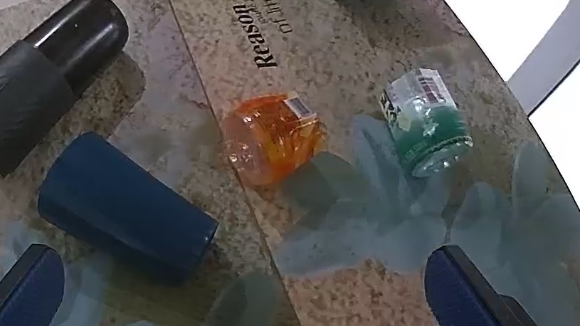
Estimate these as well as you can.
**If a vertical line is drawn on the image halfway between the green-labelled bottle near 425,122 and the orange bottle near 276,139, is the green-labelled bottle near 425,122 to its right or left?**
right

**In the camera's view, should the gripper head right or left to get from the dark blue cup to the green-labelled bottle near 425,122?**
right

**If the dark blue cup tows the orange bottle near 276,139 behind it, which way is the pair heading in the image, left or right?**
left

